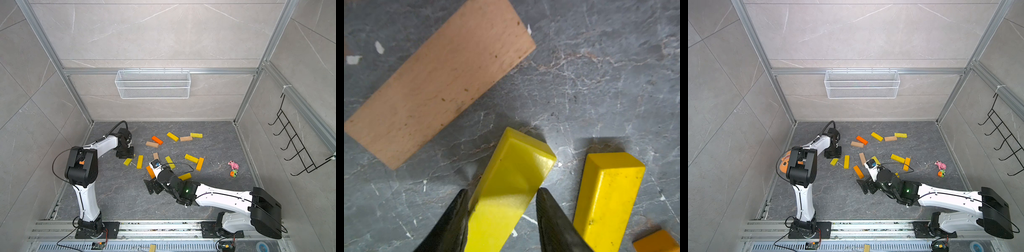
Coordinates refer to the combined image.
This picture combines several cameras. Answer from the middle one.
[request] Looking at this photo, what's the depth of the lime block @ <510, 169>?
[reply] 80 millimetres.
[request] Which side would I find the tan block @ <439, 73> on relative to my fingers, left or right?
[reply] Left.
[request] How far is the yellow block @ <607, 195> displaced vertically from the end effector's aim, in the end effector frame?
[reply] 4 millimetres up.
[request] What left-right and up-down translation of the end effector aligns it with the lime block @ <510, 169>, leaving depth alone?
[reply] 4 millimetres to the right; 27 millimetres up.
